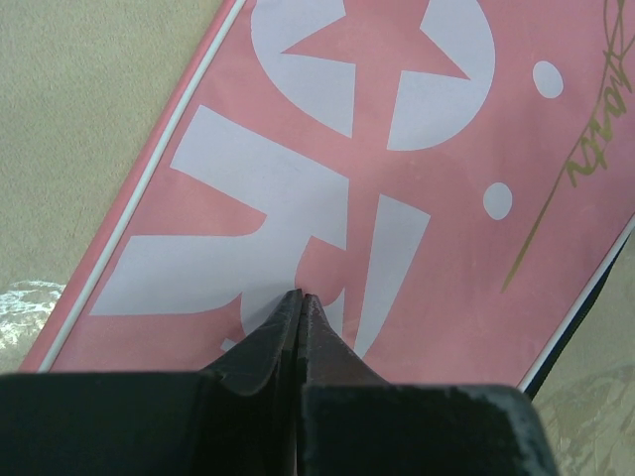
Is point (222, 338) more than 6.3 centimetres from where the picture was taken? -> Yes
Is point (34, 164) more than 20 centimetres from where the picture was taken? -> No
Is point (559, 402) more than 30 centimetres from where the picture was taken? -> No
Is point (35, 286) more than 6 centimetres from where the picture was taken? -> Yes
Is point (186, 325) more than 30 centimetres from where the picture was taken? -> No
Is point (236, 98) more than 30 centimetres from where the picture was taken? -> No
